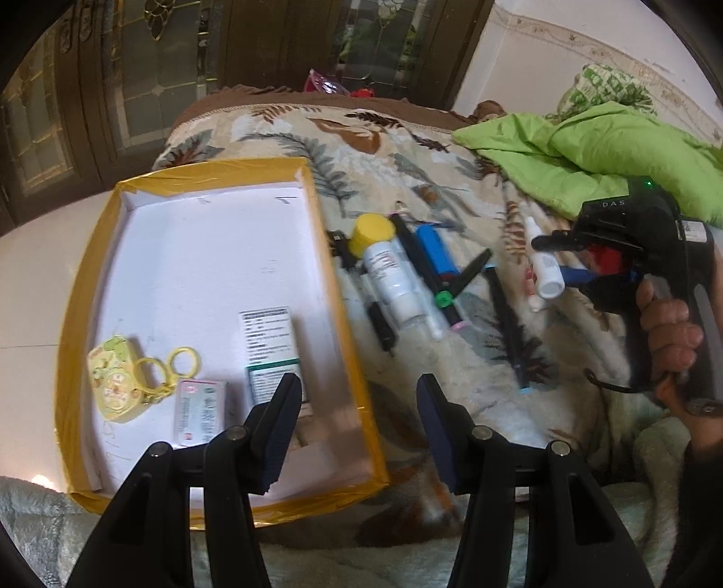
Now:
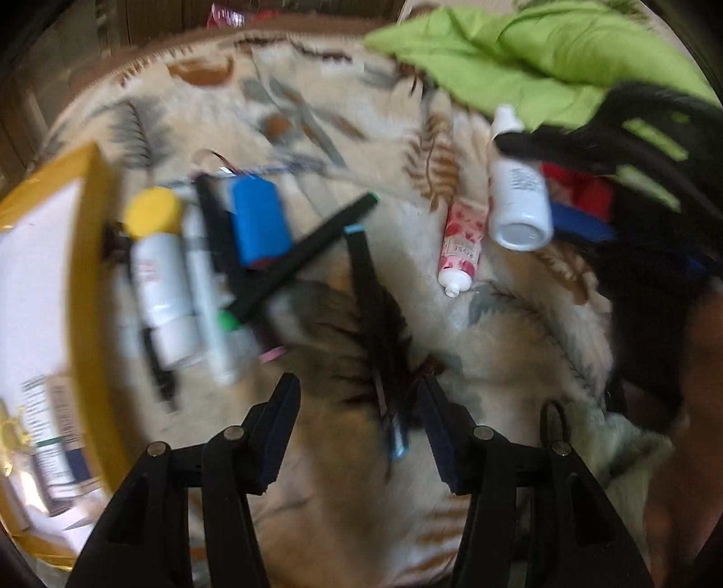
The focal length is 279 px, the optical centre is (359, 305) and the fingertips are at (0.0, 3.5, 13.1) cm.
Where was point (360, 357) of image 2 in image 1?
[498, 336]
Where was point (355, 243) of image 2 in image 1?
[491, 274]
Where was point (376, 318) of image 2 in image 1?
[505, 315]
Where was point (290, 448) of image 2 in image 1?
[471, 381]
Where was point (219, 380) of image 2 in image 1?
[434, 335]
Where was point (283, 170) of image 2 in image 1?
[440, 225]
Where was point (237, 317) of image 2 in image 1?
[452, 299]
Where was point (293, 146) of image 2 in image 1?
[442, 212]
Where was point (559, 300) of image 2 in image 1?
[590, 324]
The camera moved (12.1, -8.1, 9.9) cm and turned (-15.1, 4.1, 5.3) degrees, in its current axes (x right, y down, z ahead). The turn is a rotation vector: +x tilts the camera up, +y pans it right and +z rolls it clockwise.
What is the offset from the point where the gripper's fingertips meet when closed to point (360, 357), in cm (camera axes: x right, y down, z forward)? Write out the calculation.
In image 1: (498, 336)
Lens distortion: too large to triangulate
Estimated depth ≈ 16.3 cm
Right of the camera = (x − centre x) × depth / focal length = (360 − 359) × 16.3 / 279 = 0.1 cm
Down from the camera = (y − centre y) × depth / focal length = (357 − 305) × 16.3 / 279 = 3.0 cm
Offset = (right, down, depth) − fingertips = (0.1, 3.0, 16.3) − (0.0, 3.5, 13.1) = (0.1, -0.5, 3.2) cm
Between the fingers? no
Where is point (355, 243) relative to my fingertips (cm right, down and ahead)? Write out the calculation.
In image 1: (491, 274)
Lens distortion: too large to triangulate
Estimated depth ≈ 17.4 cm
Right of the camera = (x − centre x) × depth / focal length = (355 − 359) × 17.4 / 279 = -0.2 cm
Down from the camera = (y − centre y) × depth / focal length = (243 − 305) × 17.4 / 279 = -3.9 cm
Offset = (right, down, depth) − fingertips = (-0.2, -3.9, 17.4) − (0.0, 3.5, 13.1) = (-0.2, -7.4, 4.3) cm
Between the fingers? no
